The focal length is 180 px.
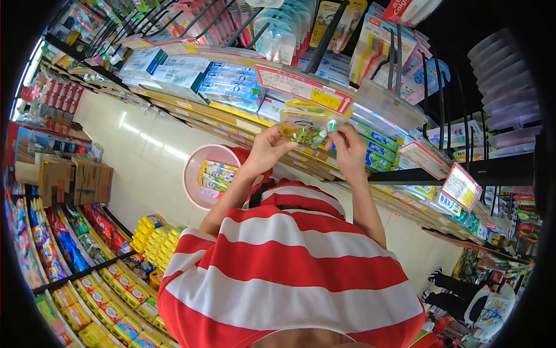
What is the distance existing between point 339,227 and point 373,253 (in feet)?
0.262

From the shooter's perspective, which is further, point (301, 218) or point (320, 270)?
point (301, 218)

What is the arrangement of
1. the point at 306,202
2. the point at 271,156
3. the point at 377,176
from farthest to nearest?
the point at 377,176 > the point at 306,202 > the point at 271,156

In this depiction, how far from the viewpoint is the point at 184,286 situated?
0.148m

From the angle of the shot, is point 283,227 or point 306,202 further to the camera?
point 306,202

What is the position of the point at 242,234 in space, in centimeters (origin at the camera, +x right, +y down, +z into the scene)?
(-5.0, 8.5, 24.5)

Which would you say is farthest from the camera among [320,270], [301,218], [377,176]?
[377,176]

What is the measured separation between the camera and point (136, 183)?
1594mm

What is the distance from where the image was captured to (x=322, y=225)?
0.952ft

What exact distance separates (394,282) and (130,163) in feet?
7.420

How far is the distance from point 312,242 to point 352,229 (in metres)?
0.094

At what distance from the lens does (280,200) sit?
406mm

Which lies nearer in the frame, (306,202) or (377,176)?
(306,202)

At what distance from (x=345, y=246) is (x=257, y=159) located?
0.228 m

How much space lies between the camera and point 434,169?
6.06 inches

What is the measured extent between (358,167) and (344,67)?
1.187ft

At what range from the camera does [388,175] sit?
478mm

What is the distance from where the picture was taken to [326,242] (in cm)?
24.9

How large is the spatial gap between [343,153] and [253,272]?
0.237 meters

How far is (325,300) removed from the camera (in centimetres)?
15.2

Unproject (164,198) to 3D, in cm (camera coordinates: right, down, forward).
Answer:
(-127.7, 26.1, 173.4)

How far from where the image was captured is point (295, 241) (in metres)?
0.227

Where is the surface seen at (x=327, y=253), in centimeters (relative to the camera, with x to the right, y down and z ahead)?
(7.2, 11.0, 22.8)
